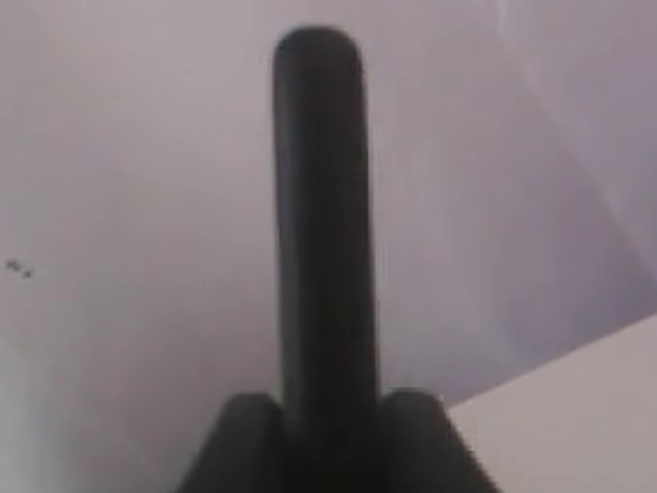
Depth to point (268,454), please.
105 mm from the camera.
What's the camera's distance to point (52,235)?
Close to 472 mm.
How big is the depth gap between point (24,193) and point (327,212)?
Looks like 349 mm.
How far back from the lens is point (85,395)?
Estimated at 522 mm.
